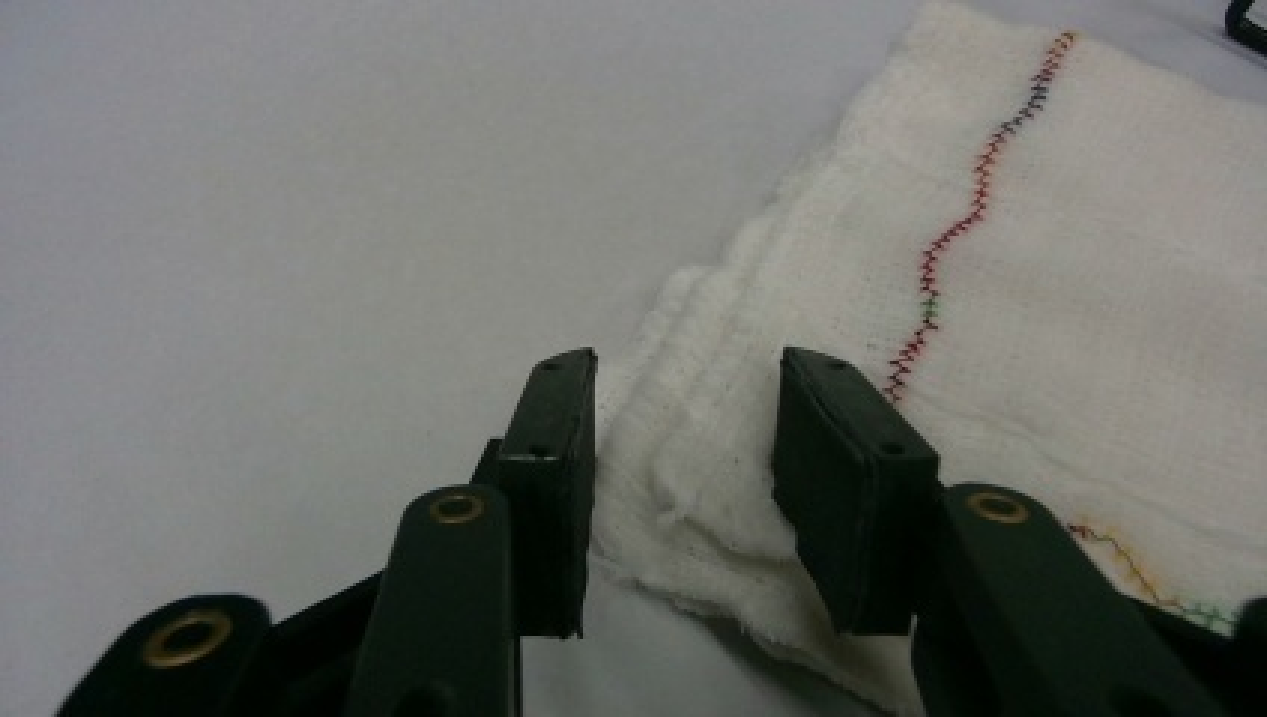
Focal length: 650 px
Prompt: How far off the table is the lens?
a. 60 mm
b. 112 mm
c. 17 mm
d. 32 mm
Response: b

